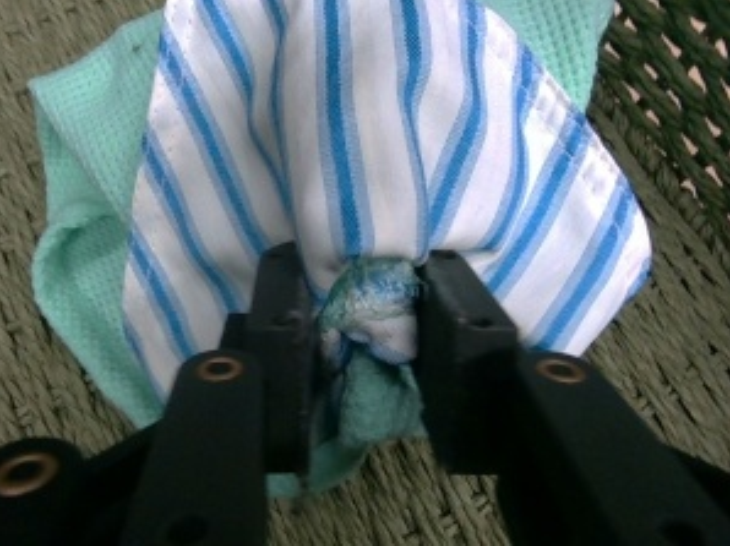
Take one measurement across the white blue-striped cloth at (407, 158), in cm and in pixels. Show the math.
Actual span ~ 9.2 cm
Edge pixels: (136, 184), (600, 140)
Apparent span = sqrt((600 - 136)**2 + (184 - 140)**2) = 466 px
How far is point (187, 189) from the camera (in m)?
0.110
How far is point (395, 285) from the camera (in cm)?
9.0
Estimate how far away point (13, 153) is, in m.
0.172
